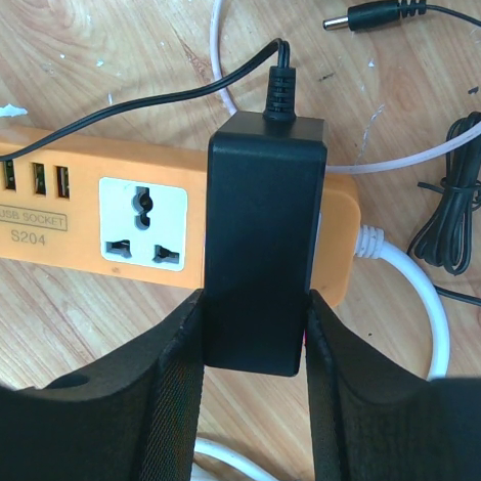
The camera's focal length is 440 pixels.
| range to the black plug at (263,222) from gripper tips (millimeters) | 42 |
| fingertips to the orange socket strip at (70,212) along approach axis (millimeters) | 36 |
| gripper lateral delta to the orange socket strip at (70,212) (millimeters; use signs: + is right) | -73 |
